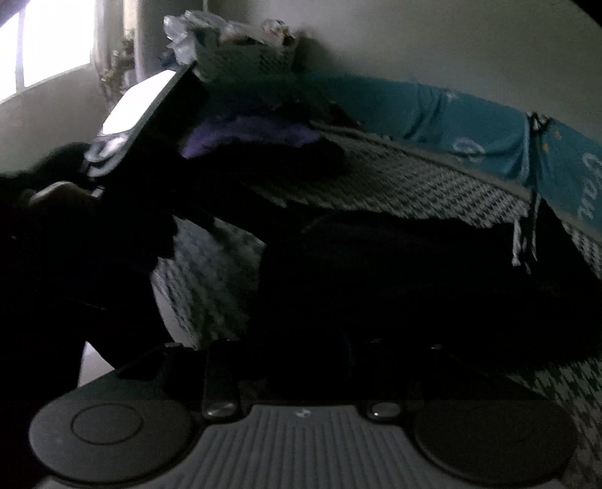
what depth is point 422,477 at
Approximately 0.035 m.
depth of point 413,204
Approximately 0.371 m.
How much distance separates the camera from point 363,34?
Approximately 0.635 m.
Going by depth from the camera, is point 495,156 the nearer one relative to point 224,330? Return a boolean.
False
Point 492,144 closer than 0.26 m to the lens? Return a boolean.
False
How far away does point 234,137 sit from the point where this was shot?
Approximately 0.404 m.
